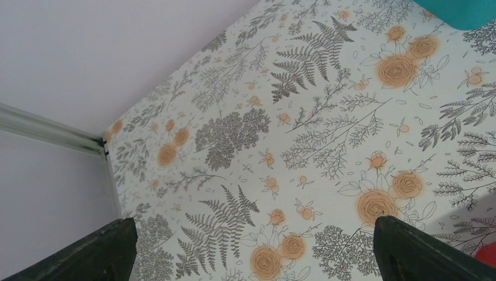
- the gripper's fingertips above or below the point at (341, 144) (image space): below
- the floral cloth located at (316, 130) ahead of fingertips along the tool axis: 24 centimeters
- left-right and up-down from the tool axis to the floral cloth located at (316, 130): 8 centimeters to the right / 6 centimeters down
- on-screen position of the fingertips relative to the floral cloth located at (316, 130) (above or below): below
